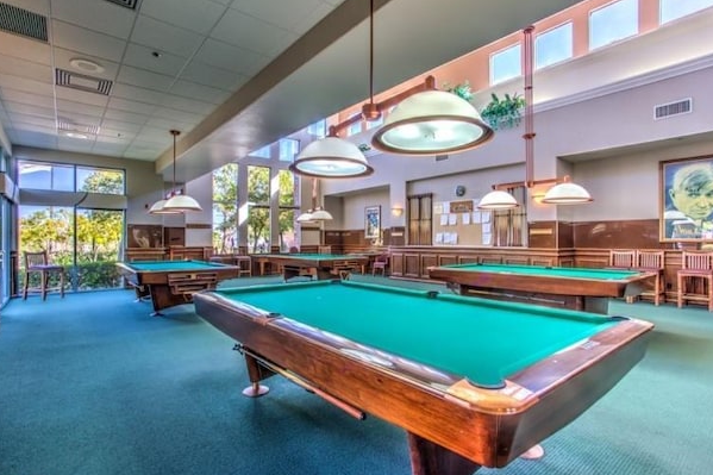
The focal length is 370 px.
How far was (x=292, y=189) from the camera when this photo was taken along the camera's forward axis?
506 inches

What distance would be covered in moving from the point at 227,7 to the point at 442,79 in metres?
8.11

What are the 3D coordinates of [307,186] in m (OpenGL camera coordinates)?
(-1.67, 1.76, -12.95)

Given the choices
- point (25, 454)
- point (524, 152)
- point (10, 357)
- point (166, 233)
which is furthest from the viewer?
point (166, 233)

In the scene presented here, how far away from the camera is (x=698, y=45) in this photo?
578cm

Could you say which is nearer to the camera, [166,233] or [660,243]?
[660,243]

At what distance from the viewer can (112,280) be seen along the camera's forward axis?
9164mm

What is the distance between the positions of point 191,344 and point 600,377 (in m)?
3.96

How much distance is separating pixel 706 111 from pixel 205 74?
23.6 feet

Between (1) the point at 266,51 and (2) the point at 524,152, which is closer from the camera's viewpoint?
(1) the point at 266,51

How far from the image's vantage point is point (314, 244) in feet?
42.9

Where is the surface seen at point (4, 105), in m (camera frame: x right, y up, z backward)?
(-5.11, 1.92, -5.56)

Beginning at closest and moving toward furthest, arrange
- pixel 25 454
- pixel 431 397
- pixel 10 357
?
pixel 431 397 → pixel 25 454 → pixel 10 357

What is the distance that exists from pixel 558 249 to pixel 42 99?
8838 millimetres

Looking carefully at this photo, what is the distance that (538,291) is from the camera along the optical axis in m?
3.86

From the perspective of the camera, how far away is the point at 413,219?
34.5 ft

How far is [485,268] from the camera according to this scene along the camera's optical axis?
16.9ft

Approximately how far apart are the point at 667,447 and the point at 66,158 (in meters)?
10.9

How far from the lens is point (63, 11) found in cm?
320

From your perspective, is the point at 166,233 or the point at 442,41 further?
the point at 166,233

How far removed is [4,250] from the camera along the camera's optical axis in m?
6.74

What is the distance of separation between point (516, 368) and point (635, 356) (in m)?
0.78

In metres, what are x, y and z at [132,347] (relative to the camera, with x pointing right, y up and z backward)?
(-2.42, -1.19, -4.07)
